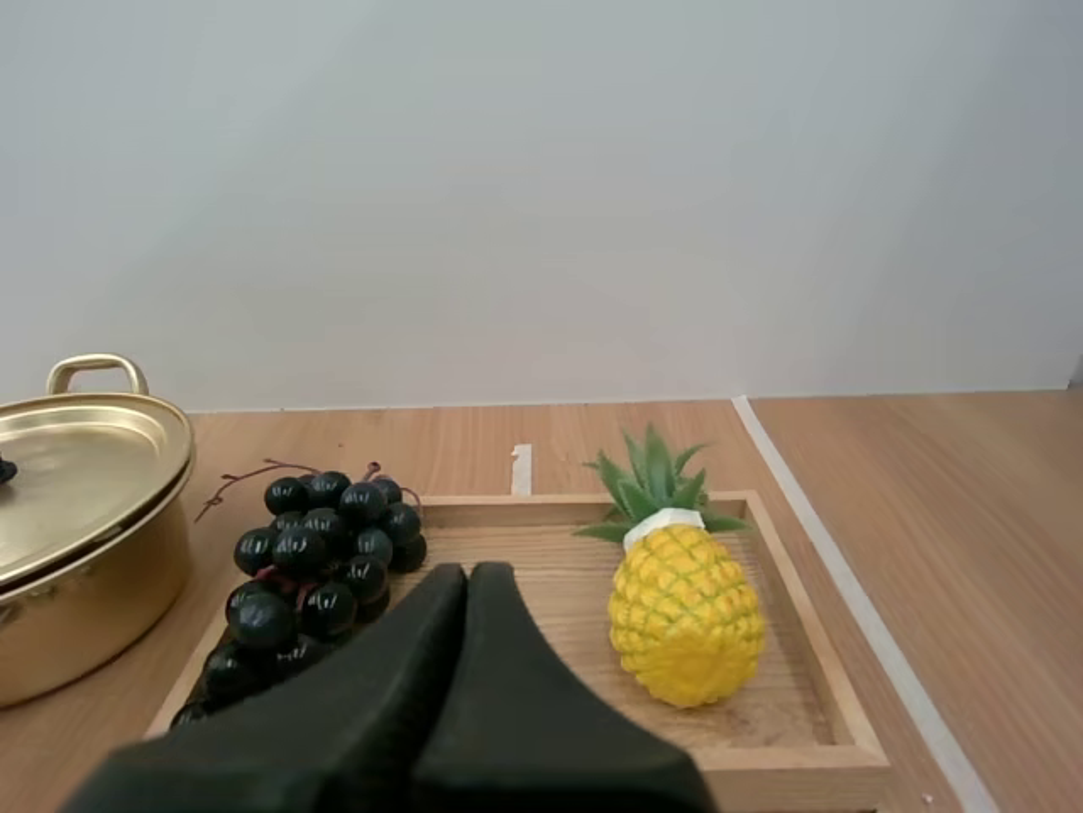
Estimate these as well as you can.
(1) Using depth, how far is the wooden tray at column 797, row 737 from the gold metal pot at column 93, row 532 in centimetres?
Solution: 28.3 cm
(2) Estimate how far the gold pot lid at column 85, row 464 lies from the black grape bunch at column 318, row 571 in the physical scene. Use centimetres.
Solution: 13.5 cm
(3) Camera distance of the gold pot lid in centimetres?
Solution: 30.4 cm
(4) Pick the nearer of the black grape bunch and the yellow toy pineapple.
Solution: the yellow toy pineapple
